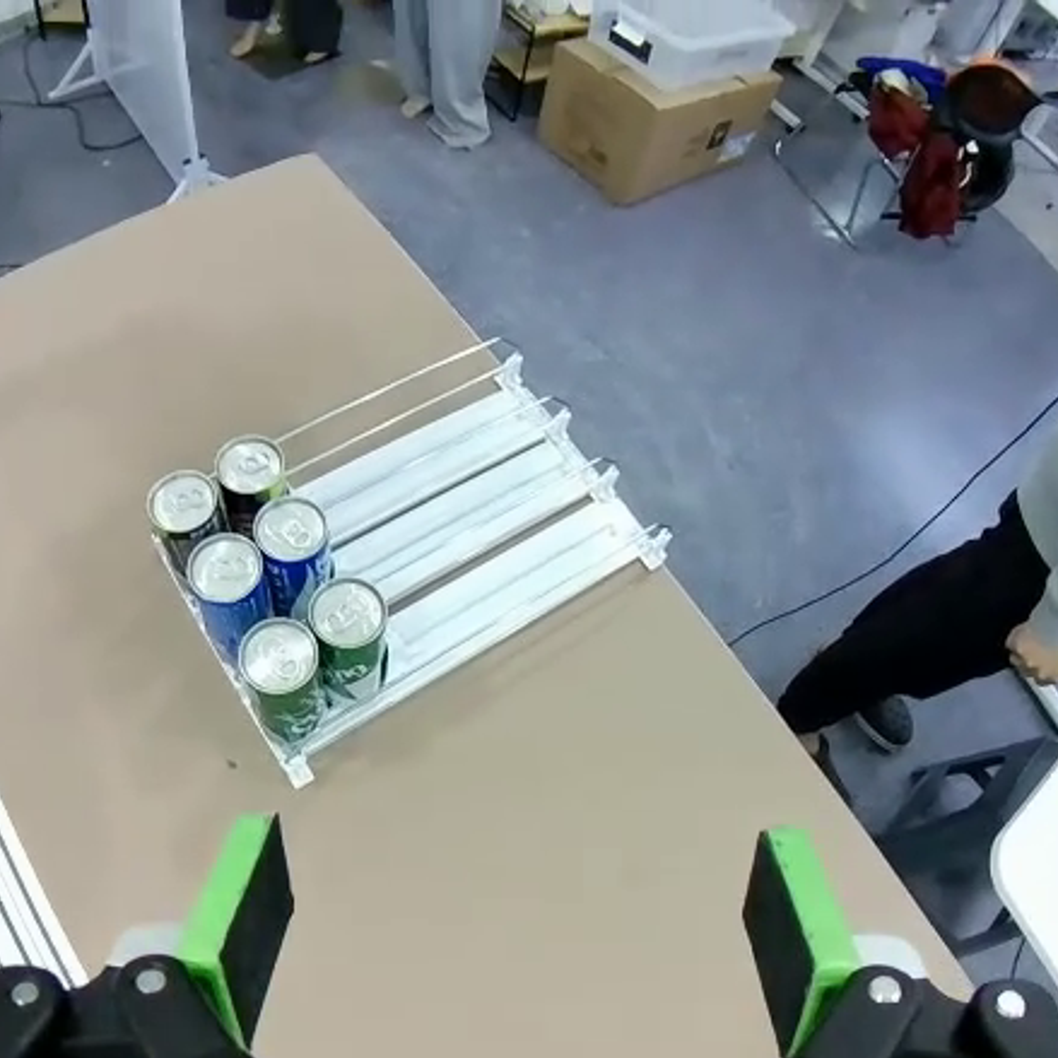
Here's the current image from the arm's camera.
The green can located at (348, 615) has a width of 0.044 metres.
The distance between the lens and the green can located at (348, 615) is 0.563 metres.
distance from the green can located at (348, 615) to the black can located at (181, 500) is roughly 0.159 metres
